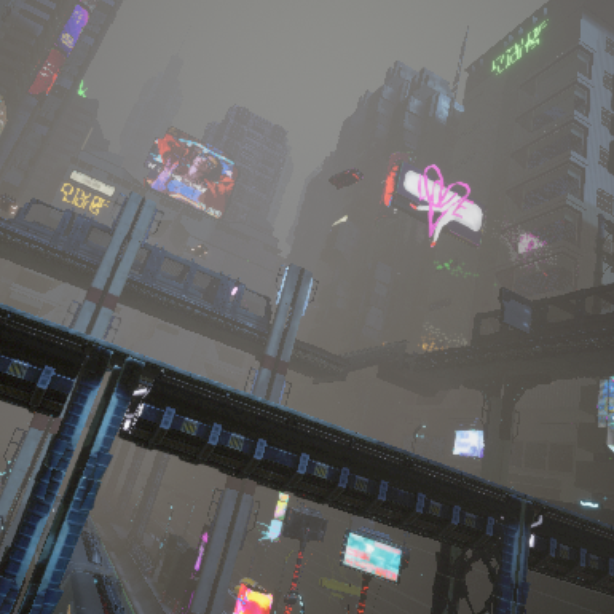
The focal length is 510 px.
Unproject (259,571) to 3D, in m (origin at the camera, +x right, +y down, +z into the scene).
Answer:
(-5.59, 28.49, 56.43)

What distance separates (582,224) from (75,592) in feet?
198

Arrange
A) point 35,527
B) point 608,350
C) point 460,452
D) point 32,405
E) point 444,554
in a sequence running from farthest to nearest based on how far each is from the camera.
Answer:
point 460,452 > point 608,350 > point 444,554 > point 32,405 > point 35,527

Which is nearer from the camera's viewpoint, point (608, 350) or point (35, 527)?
point (35, 527)

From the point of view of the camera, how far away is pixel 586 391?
44.7m

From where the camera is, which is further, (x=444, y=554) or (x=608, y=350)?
(x=608, y=350)

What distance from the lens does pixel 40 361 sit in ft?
39.1

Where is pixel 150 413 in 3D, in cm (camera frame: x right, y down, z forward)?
(-404, 270, 1273)

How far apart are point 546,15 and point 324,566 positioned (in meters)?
78.8

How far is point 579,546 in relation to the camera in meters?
19.0

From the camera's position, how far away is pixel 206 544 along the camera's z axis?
124 feet

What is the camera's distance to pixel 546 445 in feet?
169

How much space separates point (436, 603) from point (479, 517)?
414 cm

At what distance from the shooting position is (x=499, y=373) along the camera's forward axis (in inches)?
1689

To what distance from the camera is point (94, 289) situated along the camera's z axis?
113ft

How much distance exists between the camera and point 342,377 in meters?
44.1

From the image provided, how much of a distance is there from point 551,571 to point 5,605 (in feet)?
55.1

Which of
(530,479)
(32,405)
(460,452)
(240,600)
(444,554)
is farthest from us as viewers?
(460,452)

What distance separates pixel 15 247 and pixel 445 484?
3198 cm

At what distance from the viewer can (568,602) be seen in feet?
94.6

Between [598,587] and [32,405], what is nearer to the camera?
[32,405]

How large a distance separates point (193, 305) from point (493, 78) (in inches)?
2665

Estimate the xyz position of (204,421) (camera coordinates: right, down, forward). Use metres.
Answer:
(-2.88, 3.12, 13.91)
